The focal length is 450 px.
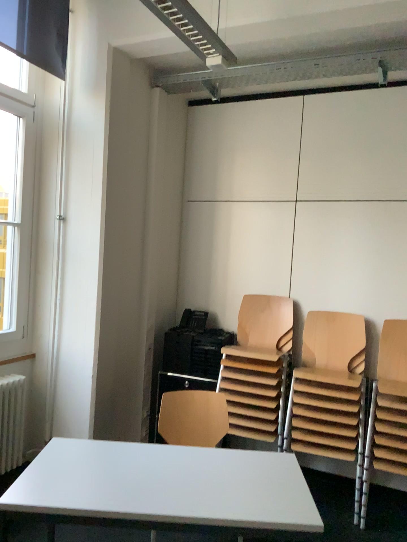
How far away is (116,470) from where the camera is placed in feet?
6.24

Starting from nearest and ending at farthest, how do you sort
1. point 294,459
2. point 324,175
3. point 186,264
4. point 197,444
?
point 294,459
point 197,444
point 324,175
point 186,264

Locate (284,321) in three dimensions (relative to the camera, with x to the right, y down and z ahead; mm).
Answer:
(625, 437, 3469)

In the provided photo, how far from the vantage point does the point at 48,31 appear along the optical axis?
125 inches

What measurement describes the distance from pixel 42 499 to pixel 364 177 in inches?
114

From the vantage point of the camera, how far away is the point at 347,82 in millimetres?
3307

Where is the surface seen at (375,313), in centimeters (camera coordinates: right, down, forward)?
(127, 36, 333)

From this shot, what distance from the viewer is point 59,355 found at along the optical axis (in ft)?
10.4

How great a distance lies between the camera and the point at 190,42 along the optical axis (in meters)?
2.14

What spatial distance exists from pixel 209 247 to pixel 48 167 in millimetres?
1451

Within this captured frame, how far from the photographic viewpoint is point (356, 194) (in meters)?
3.38

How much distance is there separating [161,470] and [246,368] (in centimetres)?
137

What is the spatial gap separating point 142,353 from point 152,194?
1230 mm

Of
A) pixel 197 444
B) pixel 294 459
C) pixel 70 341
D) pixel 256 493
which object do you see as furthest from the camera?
pixel 70 341

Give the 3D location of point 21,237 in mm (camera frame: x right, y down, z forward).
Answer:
(-1259, -194, 3131)

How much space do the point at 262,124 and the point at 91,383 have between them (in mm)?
2388

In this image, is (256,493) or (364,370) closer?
(256,493)

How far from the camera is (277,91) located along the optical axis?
3.58m

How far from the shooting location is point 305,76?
3.38 meters

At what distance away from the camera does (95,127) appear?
305cm

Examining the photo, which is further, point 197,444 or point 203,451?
point 197,444

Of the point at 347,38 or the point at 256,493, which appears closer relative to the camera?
the point at 256,493

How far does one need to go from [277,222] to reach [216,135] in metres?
0.93
